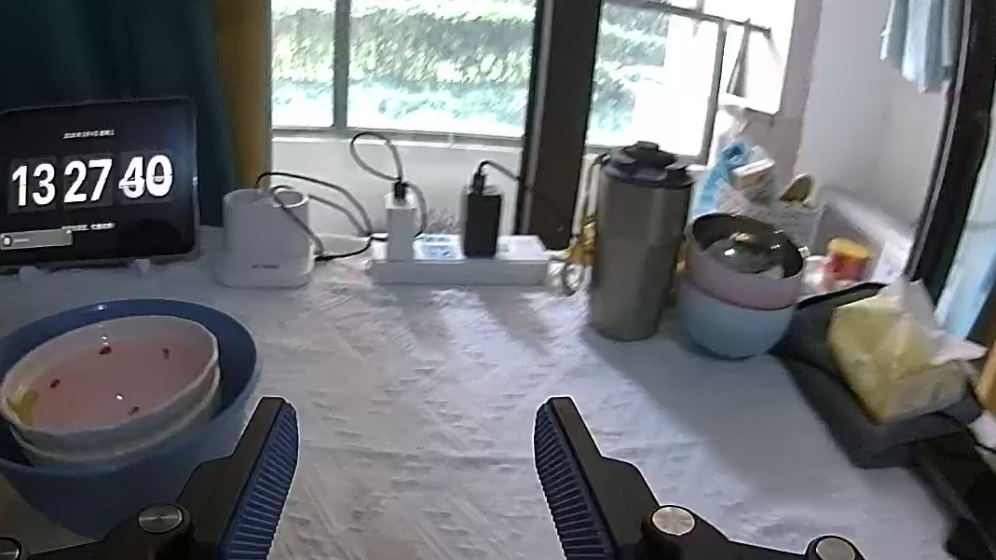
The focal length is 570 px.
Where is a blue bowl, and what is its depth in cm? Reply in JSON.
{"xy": [88, 500], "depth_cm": 19.3}
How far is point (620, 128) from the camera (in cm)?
222.2
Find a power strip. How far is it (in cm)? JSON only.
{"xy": [518, 265], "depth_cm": 58.9}
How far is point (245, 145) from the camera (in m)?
0.613
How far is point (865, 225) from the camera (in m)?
1.764
